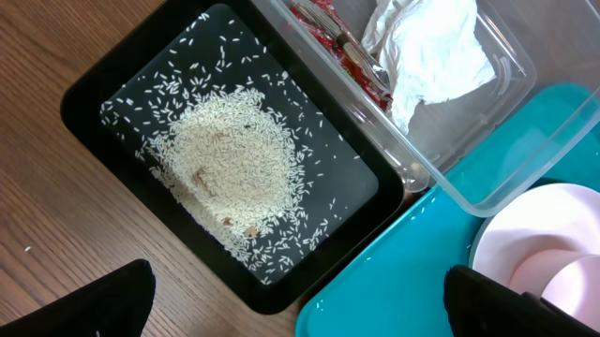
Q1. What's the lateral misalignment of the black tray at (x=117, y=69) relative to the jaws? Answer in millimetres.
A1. 165 left

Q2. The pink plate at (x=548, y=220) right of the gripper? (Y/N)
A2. Y.

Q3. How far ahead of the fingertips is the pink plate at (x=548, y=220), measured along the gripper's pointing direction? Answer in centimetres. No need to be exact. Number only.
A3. 21

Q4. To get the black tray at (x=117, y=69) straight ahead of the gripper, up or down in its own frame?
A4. up

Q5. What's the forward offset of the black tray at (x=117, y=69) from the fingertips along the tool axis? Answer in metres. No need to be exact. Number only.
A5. 0.21

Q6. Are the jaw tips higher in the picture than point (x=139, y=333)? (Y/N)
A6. Y.

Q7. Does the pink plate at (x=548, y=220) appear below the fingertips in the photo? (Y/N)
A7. N.

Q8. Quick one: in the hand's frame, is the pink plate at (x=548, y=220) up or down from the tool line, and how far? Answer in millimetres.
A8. 127 down

